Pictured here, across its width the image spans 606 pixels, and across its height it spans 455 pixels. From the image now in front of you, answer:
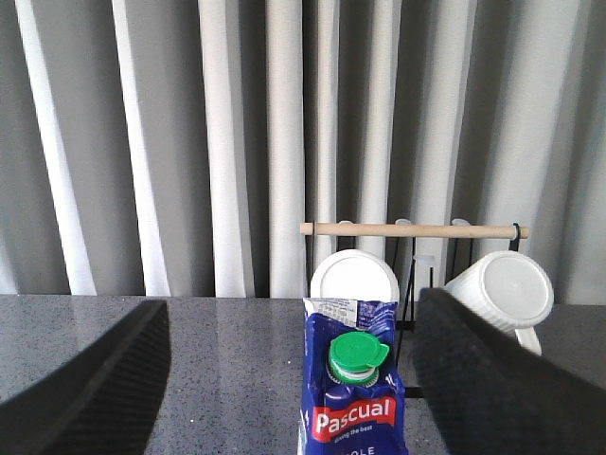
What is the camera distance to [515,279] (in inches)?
17.83

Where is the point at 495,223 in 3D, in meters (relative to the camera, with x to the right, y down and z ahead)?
(0.270, 0.023, 0.657)

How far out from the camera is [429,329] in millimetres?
103

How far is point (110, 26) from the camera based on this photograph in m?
0.619

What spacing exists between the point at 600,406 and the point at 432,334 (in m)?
0.038

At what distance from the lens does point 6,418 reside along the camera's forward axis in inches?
2.58

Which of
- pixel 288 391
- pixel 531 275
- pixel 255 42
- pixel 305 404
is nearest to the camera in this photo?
pixel 305 404

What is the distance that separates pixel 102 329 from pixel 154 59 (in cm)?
36.6

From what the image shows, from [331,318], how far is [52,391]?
24.5cm

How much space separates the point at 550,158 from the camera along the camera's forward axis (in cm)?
62.5

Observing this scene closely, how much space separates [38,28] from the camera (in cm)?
57.1

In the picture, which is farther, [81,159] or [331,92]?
[81,159]

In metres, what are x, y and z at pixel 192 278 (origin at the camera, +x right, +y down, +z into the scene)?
(-0.172, 0.111, 0.720)

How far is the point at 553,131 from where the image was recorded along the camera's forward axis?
0.599m

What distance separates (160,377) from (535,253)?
674 mm

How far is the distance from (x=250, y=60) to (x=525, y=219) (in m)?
0.431

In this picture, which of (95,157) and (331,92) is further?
(95,157)

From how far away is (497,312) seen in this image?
0.437 metres

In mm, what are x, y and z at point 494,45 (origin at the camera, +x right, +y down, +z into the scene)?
(242, -204, 594)

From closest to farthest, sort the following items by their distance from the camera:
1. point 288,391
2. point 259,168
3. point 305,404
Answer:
point 305,404
point 288,391
point 259,168

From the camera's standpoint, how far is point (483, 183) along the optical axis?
0.660 m

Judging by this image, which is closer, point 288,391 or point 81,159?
point 288,391

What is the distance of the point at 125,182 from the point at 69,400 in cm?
66.2
